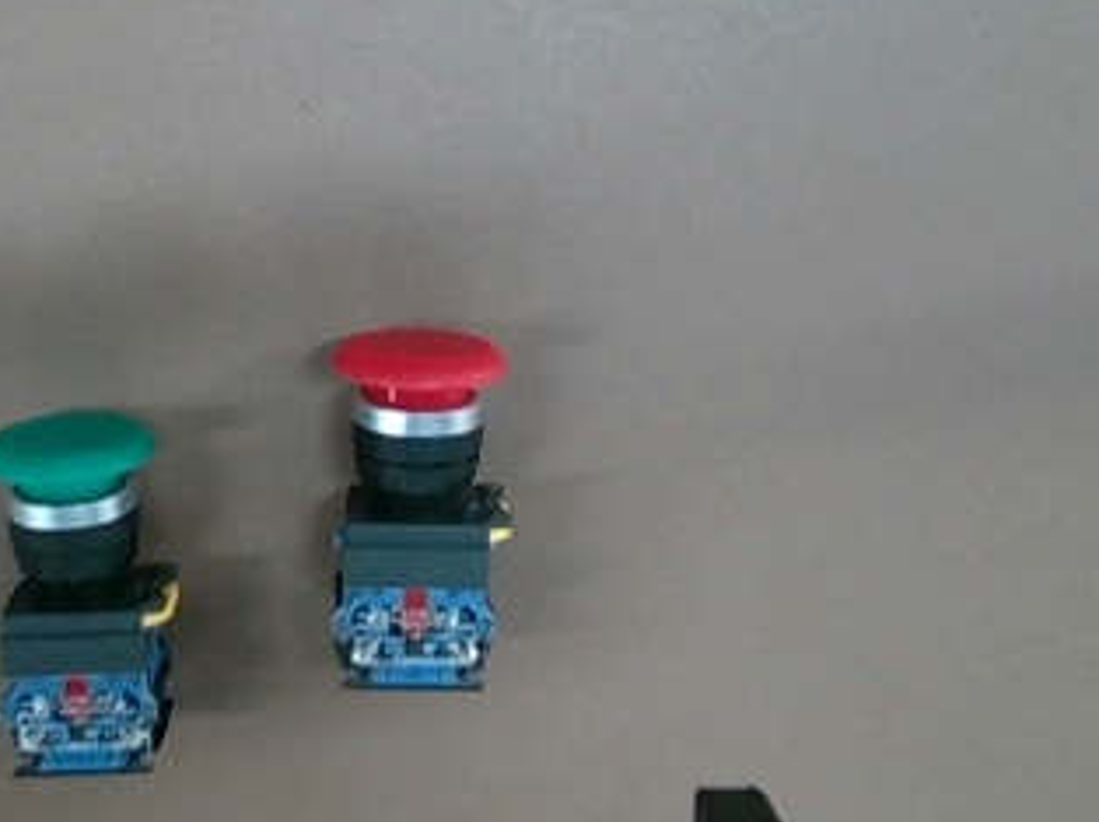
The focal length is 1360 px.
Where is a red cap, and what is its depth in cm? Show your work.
Location: (404, 369)
Edge pixels: (337, 369), (505, 369)
Size in the image = 505 - 337 = 168 px
True size ≈ 3.7 cm
Depth = focal length · true size / size in the image = 1360 · 3.7 / 168 = 30.0 cm
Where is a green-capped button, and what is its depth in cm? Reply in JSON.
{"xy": [71, 456], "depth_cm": 29.9}
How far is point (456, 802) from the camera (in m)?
0.341
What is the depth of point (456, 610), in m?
0.305
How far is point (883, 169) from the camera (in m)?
0.316
